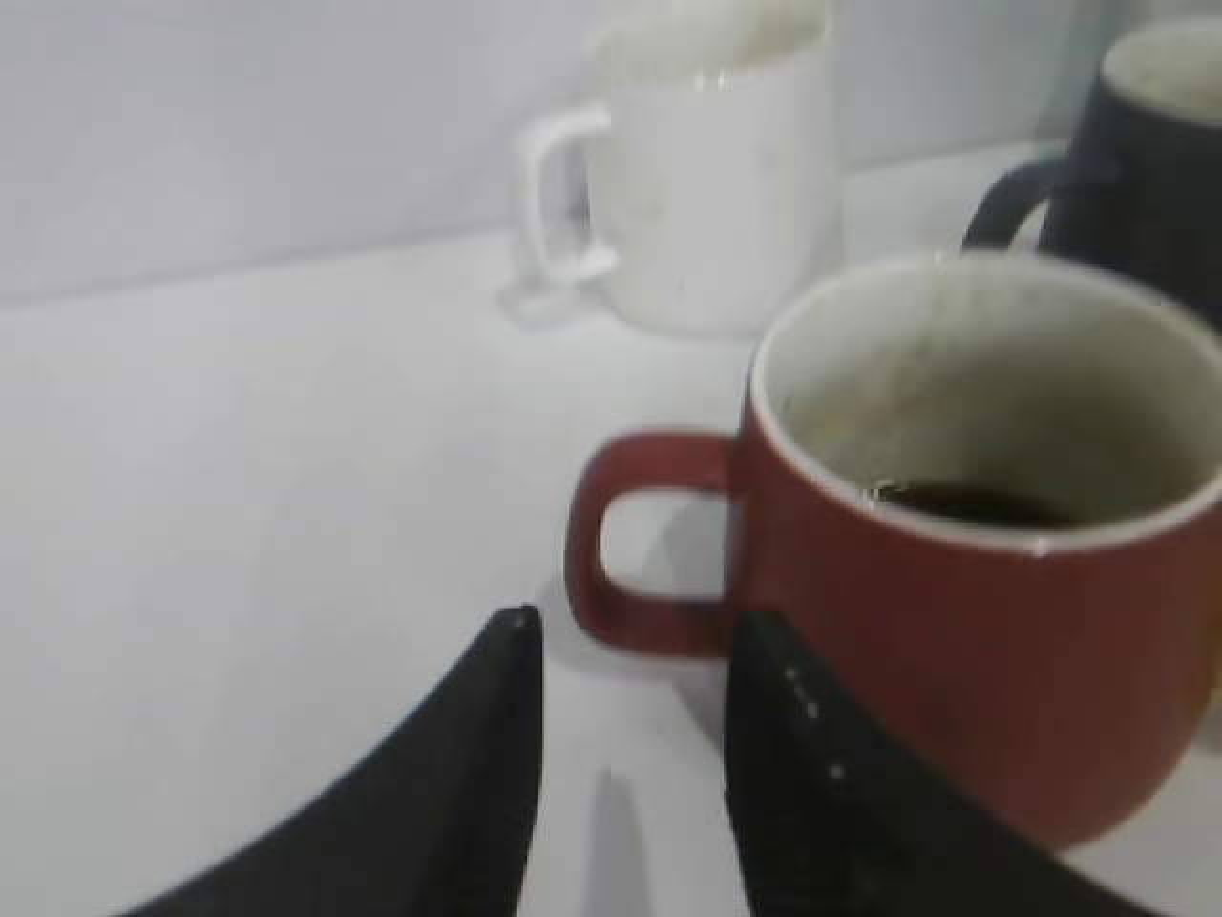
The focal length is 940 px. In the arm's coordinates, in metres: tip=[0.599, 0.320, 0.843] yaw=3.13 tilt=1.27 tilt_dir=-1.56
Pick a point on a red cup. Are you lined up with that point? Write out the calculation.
Red cup: pixel (957, 652)
Where the gripper would land if lowered vertically: below the image
Error right in the image ~ 0.046 m
Error up in the image ~ 0.014 m
Image right, in the arm's axes = (cos(yaw), sin(yaw)) = (cos(3.13), sin(3.13)) = (-1.000, 0.012)
Image up, in the arm's axes = (-sin(yaw), cos(yaw)) = (-0.012, -1.000)
Move = error right * image right + error up * image up = 0.046 * (-1.000, 0.012) + 0.014 * (-0.012, -1.000) = (-0.046, -0.013) m
New position = tip + move = (0.599, 0.320) + (-0.046, -0.013) = (0.553, 0.307) m
Distance to move = sqrt((-0.046)**2 + (-0.013)**2) = 0.048 m
Lined up (within 0.02 m)? 0.048 >= 0.02, so no
